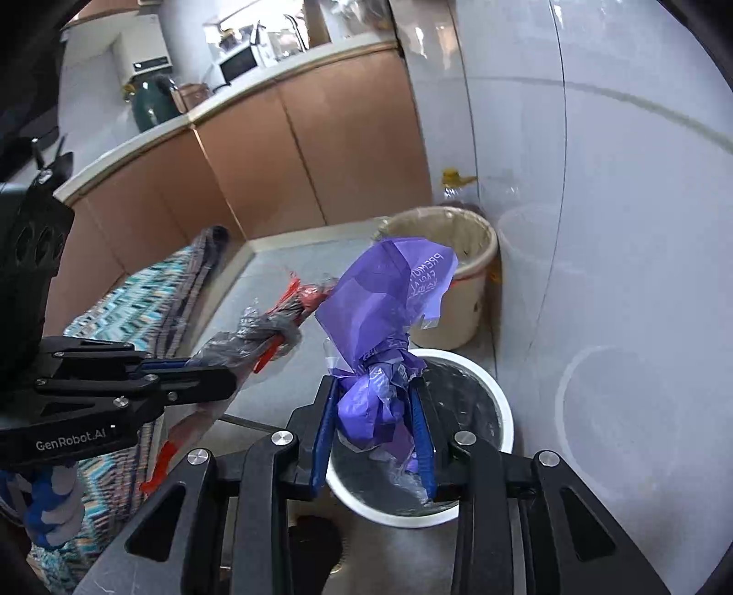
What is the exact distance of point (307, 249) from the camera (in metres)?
1.205

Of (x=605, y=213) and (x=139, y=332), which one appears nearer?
(x=605, y=213)

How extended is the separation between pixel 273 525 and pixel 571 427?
23.4 centimetres

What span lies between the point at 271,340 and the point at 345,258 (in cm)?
95.3

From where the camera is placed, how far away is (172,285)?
30.3 centimetres

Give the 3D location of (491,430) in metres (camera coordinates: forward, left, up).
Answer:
(0.330, -0.158, -0.159)

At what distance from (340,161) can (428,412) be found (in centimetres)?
103.3

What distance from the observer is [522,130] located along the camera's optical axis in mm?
242

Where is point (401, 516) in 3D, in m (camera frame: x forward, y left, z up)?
(0.249, -0.031, -0.225)

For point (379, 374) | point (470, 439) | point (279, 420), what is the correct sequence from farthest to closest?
1. point (279, 420)
2. point (379, 374)
3. point (470, 439)

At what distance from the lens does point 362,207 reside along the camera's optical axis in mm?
1067

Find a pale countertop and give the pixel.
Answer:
(238, 83)

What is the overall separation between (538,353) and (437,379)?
0.528 ft

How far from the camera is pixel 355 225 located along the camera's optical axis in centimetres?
113.3

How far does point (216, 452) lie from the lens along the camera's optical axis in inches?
24.01

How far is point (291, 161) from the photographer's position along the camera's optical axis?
0.946 metres

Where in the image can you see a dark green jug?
(151,105)

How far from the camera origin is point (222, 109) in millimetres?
779

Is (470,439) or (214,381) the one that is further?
(214,381)
